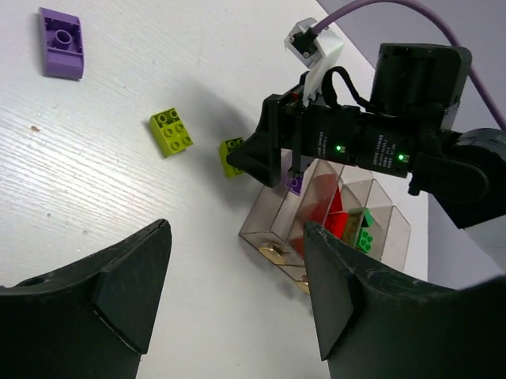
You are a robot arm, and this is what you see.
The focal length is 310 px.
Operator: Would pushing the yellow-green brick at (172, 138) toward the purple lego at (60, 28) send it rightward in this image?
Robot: No
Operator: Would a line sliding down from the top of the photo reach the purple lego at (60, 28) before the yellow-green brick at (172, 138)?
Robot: Yes
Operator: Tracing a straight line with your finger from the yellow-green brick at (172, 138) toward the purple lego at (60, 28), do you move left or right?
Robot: Left
